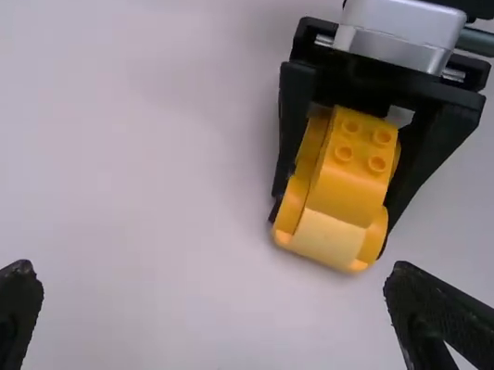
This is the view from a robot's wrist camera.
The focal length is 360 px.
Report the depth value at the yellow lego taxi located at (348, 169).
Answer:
around 179 millimetres
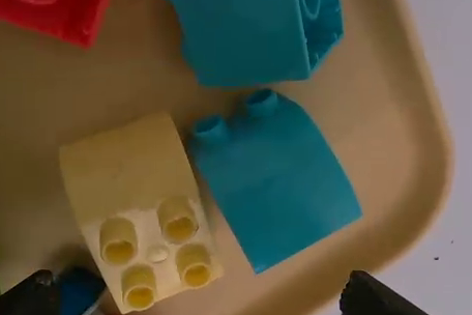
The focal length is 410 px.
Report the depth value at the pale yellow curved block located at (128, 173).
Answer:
around 103 millimetres
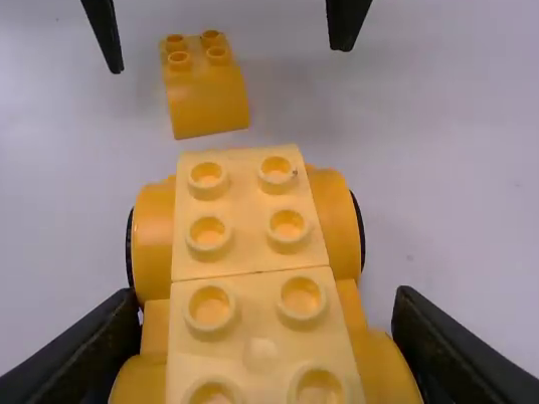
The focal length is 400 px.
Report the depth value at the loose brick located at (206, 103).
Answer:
around 159 millimetres
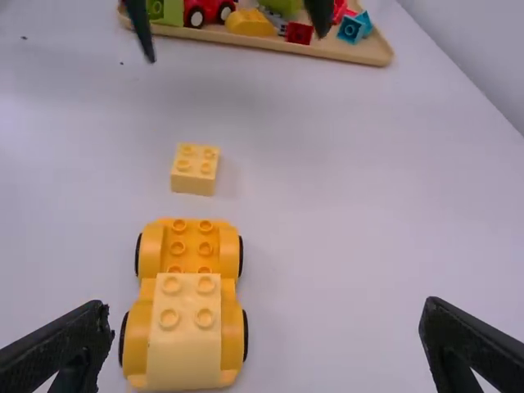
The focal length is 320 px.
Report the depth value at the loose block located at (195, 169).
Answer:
around 236 millimetres
